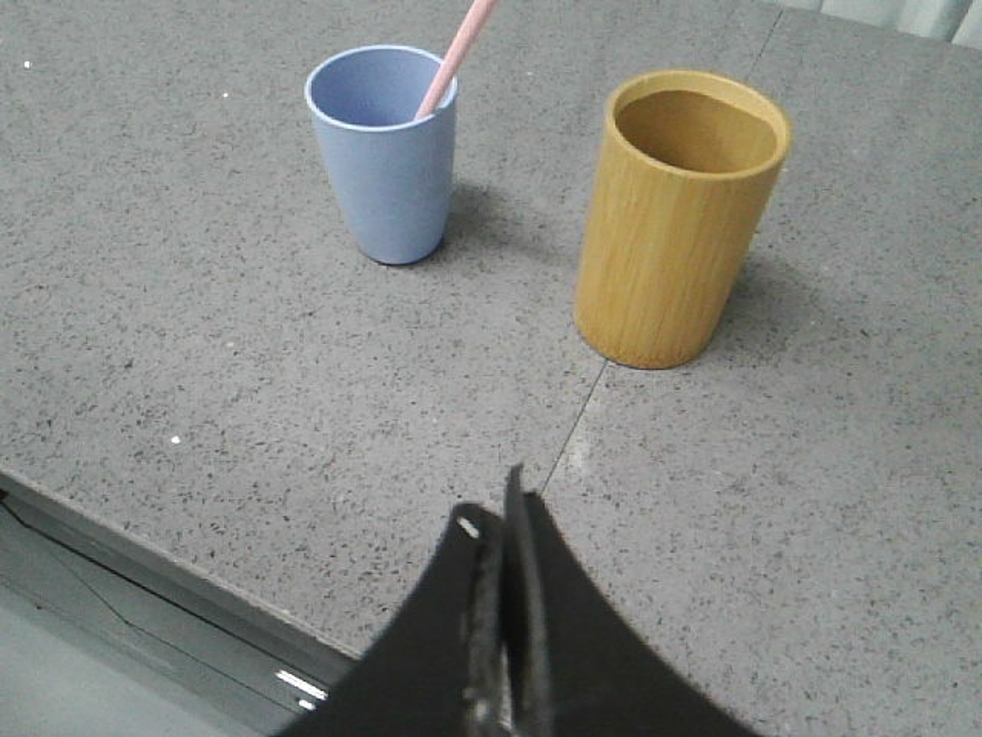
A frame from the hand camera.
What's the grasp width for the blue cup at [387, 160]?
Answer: 6.9cm
